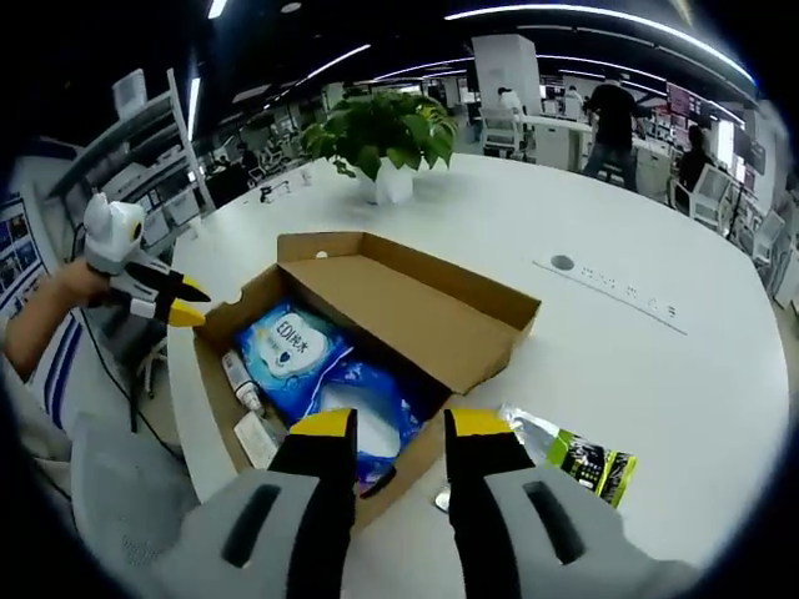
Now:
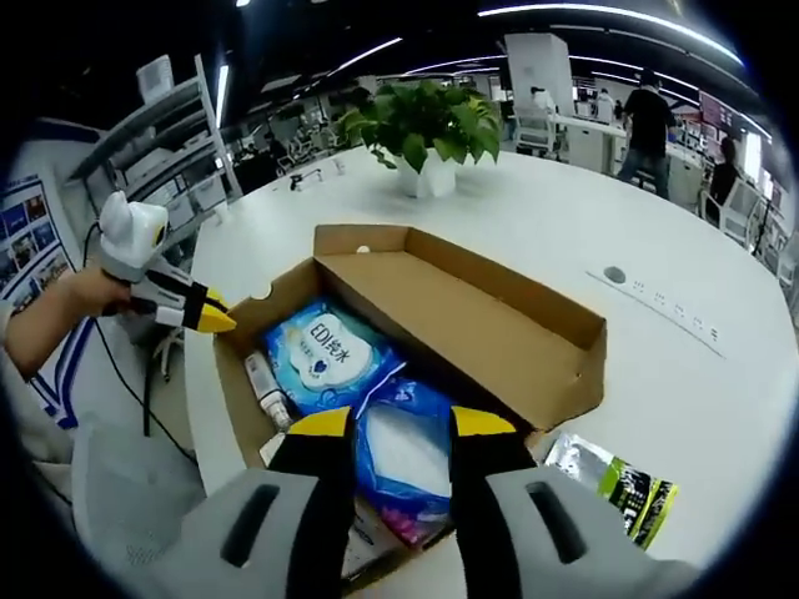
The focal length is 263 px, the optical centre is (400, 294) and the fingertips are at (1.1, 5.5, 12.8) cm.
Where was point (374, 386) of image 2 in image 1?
[327, 368]
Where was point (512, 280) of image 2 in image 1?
[454, 273]
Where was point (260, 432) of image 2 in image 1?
[236, 416]
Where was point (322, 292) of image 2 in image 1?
[286, 295]
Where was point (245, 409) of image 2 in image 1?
[222, 397]
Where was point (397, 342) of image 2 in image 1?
[346, 331]
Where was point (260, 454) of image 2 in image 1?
[235, 433]
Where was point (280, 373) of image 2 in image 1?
[251, 367]
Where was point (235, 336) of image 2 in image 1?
[212, 337]
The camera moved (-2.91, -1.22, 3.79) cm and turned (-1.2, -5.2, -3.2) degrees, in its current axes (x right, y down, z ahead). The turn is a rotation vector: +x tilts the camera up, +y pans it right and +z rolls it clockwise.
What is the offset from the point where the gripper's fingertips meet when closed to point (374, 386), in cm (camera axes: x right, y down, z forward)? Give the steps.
Same point in image 1: (327, 368)
Lens distortion: small
Corrected for the turn = (327, 368) rotated by (1.2, 5.2, 3.2) degrees = (349, 357)
Shift in y = 357 - 386 = -29 px
Pixels from centre = 357 - 294 = 63 px
Depth = (focal length * move down - pixels from centre * move ahead) / shift = (263 * (-1.22) - 63 * 3.79) / (-29) = (-320.86 - 238.77) / (-29) = -559.63 / (-29) = 19.3 cm
Right of the camera: about -1.9 cm
Down from the camera: about 7.0 cm
From the fingertips = (right, down, depth) - fingertips = (-1.9, 7.0, 19.3) - (1.1, 5.5, 12.8) = (-3.0, 1.5, 6.5) cm
Between the fingers? no
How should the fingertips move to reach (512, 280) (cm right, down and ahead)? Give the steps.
Same point in image 1: (454, 273)
Lens distortion: too large to triangulate
Estimated depth: about 27.5 cm
Right of the camera: about 12.5 cm
Down from the camera: about -1.7 cm
From the fingertips = (right, down, depth) - fingertips = (12.5, -1.7, 27.5) - (1.1, 5.5, 12.8) = (11.4, -7.2, 14.7) cm
Between the fingers? no
